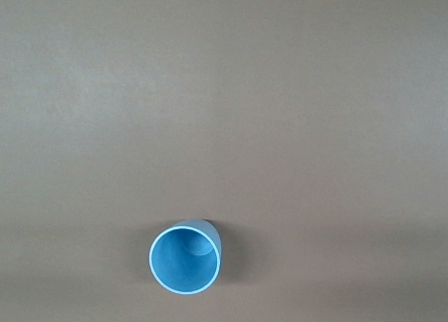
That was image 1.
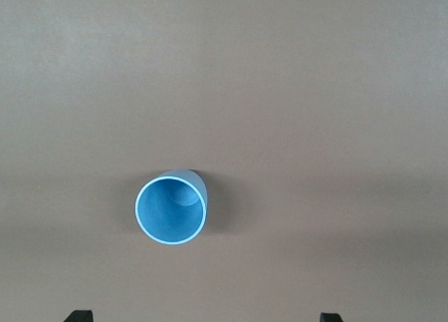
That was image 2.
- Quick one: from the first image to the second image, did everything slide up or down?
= up
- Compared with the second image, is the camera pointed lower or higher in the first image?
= higher
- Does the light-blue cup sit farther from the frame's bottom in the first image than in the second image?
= no
